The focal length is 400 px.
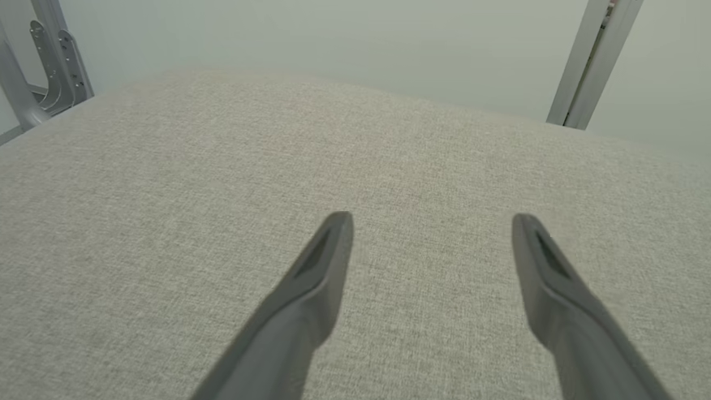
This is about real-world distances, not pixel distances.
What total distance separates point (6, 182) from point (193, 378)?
0.22 metres

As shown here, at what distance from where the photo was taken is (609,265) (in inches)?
8.86

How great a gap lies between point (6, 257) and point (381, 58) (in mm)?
616

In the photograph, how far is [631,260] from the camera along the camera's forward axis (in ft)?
0.75

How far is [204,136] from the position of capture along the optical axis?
1.092 ft

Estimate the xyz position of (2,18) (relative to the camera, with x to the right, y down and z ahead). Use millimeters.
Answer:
(-682, -354, 844)

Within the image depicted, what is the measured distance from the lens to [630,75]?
602mm

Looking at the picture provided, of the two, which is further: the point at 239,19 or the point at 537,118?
the point at 239,19

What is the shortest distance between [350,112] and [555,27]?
17.45 inches

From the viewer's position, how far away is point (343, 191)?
0.28m

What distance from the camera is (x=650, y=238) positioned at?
0.24 meters

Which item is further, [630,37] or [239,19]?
[239,19]

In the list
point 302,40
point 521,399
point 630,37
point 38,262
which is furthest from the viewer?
point 302,40

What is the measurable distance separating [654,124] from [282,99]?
2.140 ft

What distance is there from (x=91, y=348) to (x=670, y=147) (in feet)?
2.79

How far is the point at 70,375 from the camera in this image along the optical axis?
0.18 m

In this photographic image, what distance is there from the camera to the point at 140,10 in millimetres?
825

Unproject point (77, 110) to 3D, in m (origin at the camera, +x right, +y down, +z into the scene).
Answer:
(-0.248, -0.081, 0.392)

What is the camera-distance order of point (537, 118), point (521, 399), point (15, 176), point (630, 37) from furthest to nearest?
point (537, 118), point (630, 37), point (15, 176), point (521, 399)

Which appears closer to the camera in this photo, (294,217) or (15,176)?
(294,217)

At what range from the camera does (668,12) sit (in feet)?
1.75

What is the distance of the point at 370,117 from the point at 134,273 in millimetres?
228

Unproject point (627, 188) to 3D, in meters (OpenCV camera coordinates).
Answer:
(0.223, -0.010, 0.293)
